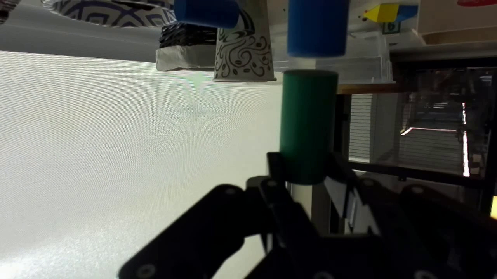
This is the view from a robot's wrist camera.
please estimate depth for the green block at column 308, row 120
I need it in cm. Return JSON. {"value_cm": 14.3}
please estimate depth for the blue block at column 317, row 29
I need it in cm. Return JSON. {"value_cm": 13.3}
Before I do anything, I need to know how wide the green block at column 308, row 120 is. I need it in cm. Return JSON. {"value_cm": 2.8}
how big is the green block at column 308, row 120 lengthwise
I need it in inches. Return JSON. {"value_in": 2.4}
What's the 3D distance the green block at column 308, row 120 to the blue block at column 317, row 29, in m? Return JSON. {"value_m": 0.043}
